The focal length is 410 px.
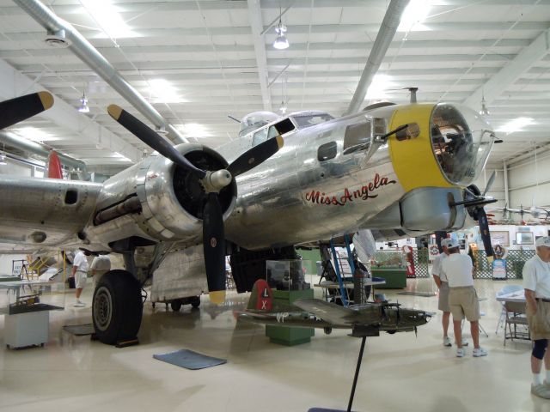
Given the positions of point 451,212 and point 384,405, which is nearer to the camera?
point 384,405

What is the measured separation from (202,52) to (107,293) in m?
7.92

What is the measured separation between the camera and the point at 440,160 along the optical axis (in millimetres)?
4629

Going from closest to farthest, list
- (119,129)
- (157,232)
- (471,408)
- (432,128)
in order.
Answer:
(471,408) < (432,128) < (157,232) < (119,129)

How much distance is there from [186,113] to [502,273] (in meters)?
14.8

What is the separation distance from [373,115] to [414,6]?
5892 mm

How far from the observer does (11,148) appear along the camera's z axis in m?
20.5

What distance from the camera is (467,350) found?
5879 mm

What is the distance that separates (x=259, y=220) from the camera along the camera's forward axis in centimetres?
613

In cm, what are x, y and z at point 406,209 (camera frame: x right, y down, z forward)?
(157, 4, 489)

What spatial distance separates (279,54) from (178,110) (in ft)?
20.1

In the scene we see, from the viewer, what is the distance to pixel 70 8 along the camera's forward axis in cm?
950

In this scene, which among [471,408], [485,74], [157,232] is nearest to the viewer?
[471,408]

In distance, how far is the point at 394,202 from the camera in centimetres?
490

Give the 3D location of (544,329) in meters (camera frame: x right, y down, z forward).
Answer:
(2.69, 1.23, 4.10)

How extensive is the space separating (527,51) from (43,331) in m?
13.3

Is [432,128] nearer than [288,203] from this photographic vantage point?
Yes

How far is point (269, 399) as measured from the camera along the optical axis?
13.0 ft

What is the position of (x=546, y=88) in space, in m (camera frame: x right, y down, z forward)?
(9.65, -4.17, 14.64)

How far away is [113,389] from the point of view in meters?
4.33

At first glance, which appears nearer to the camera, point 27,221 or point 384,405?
point 384,405

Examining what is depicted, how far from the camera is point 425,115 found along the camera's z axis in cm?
462

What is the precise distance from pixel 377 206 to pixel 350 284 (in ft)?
14.6
